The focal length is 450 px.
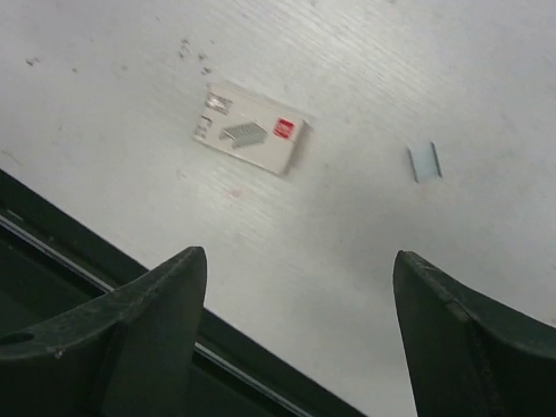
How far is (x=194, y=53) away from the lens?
0.782 ft

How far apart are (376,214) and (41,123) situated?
0.195 m

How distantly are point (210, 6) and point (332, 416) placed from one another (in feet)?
0.786

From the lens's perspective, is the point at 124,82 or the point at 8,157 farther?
the point at 8,157

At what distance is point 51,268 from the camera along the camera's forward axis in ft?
0.915

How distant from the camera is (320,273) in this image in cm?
24.6

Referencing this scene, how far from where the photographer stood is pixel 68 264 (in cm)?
27.7

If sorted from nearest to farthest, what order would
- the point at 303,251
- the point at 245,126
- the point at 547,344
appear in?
the point at 547,344
the point at 245,126
the point at 303,251

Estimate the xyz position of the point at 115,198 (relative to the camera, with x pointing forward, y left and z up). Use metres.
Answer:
(0.261, 0.092, 0.006)

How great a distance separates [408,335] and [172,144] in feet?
0.559

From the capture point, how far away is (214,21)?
0.234 metres

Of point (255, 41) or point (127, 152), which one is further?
point (127, 152)

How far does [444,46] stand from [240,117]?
0.107 m

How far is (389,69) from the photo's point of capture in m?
0.222

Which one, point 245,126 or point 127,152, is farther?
point 127,152

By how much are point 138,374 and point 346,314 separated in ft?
0.558

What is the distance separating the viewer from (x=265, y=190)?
0.244m

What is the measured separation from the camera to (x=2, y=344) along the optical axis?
0.072 m

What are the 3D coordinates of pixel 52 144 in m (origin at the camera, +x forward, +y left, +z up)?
(0.262, 0.128, 0.036)

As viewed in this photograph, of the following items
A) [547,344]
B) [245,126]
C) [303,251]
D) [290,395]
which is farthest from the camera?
[290,395]

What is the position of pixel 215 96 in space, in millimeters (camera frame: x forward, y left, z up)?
(224, 31, 56)

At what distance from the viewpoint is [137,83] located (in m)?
0.247

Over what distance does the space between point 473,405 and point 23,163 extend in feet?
0.885
